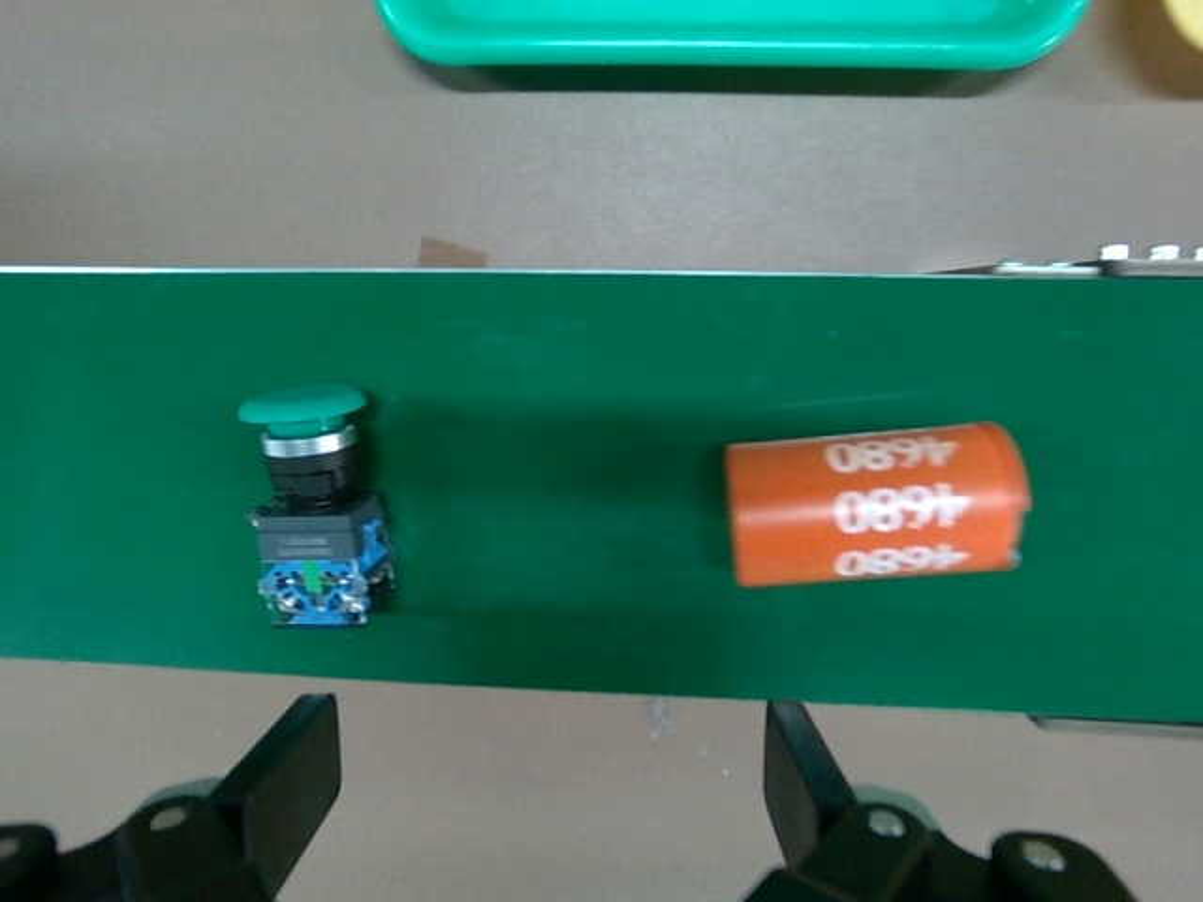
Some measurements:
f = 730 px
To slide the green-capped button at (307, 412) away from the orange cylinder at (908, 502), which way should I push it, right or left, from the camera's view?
left

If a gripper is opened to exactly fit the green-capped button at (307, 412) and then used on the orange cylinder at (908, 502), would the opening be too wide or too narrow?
too narrow

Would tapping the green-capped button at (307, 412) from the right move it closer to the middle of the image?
no

